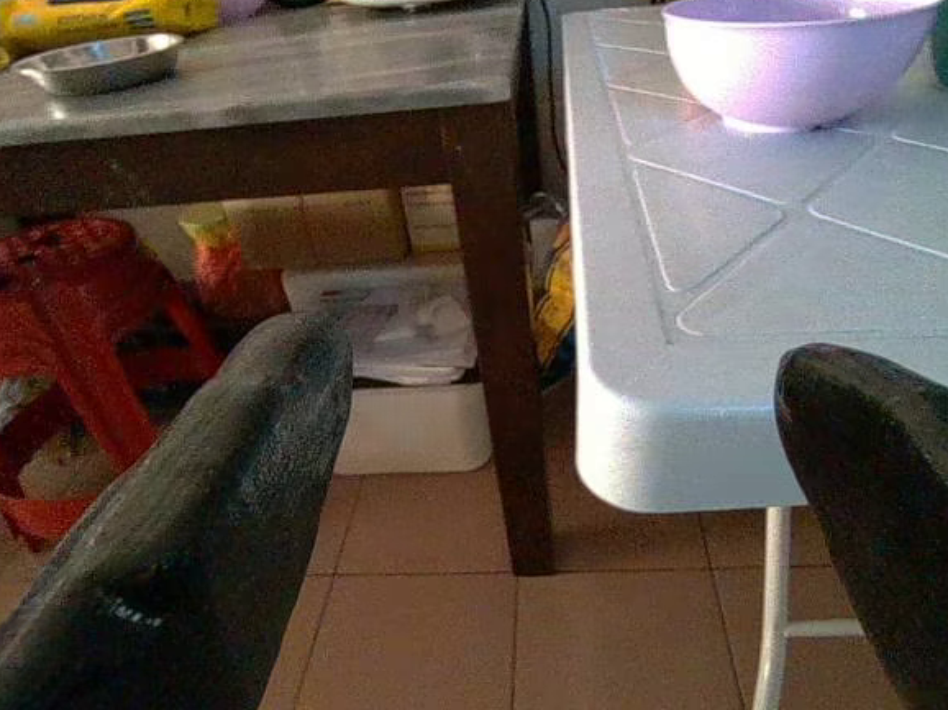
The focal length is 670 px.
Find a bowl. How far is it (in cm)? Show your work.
Pixel: (781, 58)
Endpoints: (677, 67), (919, 48)
Size in the image = sqrt((919 - 677)^2 + (67 - 48)^2) = 243 px
Physical size: about 11.8 cm
Distance from the camera = focal length * physical size / size in the image = 670 * 11.8 / 243 = 32.5 cm
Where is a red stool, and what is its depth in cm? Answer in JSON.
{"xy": [77, 284], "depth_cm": 86.9}
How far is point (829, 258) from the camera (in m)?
0.247
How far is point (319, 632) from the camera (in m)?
0.916
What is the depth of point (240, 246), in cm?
117.3
